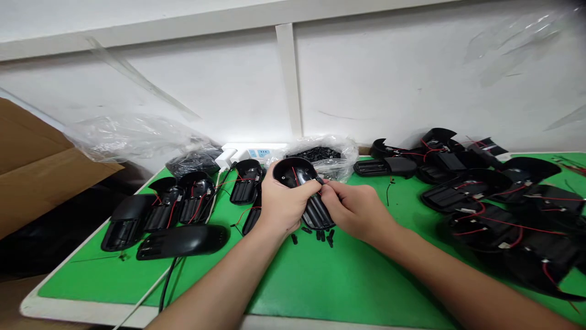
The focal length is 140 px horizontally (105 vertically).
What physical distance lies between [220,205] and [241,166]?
12.3 cm

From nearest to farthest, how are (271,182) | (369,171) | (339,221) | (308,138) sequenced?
(339,221), (271,182), (369,171), (308,138)

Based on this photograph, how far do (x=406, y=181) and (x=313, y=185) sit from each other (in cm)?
27.0

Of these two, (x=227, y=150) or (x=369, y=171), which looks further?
(x=227, y=150)

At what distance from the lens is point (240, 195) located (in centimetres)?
30.2

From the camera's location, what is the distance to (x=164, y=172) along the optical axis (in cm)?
42.4

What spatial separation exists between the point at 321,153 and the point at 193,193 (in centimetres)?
33.4

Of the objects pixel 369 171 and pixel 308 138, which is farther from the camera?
pixel 308 138

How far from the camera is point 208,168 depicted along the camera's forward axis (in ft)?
1.178

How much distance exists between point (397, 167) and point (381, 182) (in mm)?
57

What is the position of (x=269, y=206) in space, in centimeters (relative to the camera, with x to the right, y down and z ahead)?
(-3.5, 7.1, 19.0)

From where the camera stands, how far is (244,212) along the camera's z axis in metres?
0.274

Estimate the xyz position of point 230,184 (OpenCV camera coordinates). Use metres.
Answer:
(-0.165, 0.062, 0.359)

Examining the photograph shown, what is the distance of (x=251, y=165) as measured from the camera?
0.364m

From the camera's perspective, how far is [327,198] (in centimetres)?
18.4

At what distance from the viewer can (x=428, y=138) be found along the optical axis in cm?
33.2

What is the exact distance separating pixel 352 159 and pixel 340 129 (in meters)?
0.115

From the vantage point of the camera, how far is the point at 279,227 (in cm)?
17.8

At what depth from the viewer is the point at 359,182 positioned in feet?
1.107

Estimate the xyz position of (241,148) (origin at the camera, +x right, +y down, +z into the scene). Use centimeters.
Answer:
(-15.1, -6.0, 39.8)

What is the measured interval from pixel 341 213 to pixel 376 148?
25.9cm

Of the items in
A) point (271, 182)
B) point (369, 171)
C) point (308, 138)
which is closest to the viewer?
point (271, 182)
